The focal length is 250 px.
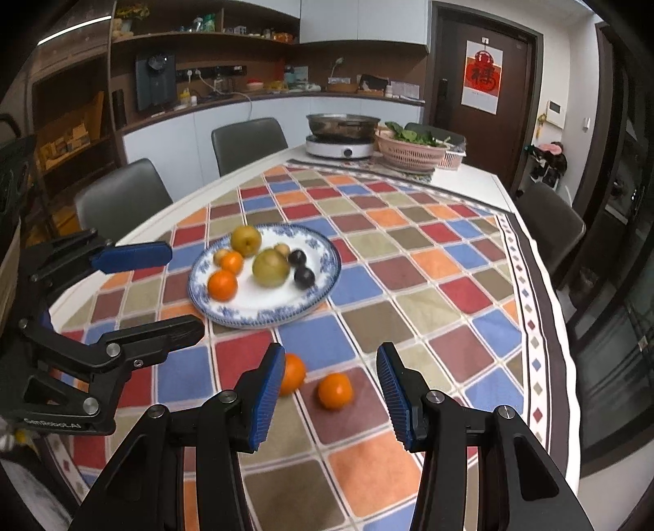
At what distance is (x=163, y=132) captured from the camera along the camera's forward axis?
30.67 inches

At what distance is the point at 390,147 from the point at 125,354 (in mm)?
771

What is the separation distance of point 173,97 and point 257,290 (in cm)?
150.4

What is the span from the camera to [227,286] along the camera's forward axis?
0.29 metres

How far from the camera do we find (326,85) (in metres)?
1.72

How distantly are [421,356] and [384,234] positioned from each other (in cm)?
24.3

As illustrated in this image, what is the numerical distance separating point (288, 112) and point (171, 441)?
1.93 m

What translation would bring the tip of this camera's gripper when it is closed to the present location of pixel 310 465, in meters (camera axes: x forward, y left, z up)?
(0.041, 0.018, -0.118)

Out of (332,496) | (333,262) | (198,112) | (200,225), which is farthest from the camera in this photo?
(198,112)

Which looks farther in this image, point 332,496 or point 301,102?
point 301,102

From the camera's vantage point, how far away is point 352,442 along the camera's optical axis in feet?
0.61

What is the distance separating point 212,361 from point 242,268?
5.76 inches

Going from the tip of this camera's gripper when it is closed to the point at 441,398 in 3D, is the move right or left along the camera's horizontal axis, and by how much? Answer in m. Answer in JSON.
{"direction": "right", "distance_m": 0.037}

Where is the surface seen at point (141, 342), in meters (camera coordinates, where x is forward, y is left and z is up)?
(0.086, 0.084, -0.027)

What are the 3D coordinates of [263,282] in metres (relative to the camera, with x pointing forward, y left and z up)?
(0.307, 0.085, -0.002)

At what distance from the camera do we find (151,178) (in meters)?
0.71

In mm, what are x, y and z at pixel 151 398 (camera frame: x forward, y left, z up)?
(196, 190, -125)

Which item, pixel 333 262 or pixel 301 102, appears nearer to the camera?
pixel 333 262

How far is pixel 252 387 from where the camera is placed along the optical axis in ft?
0.27

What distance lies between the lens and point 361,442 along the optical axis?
18.7 cm

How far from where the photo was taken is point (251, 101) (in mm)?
1160

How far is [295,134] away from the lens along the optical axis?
1.67 m

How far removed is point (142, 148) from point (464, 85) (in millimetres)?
2350

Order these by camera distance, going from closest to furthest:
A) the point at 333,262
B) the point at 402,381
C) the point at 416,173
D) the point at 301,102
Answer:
1. the point at 402,381
2. the point at 333,262
3. the point at 416,173
4. the point at 301,102

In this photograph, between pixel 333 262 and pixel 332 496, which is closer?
pixel 332 496

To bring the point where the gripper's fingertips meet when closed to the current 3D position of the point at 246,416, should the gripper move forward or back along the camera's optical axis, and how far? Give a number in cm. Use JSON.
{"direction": "back", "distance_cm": 6.0}

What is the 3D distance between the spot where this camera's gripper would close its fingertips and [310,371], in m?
0.12
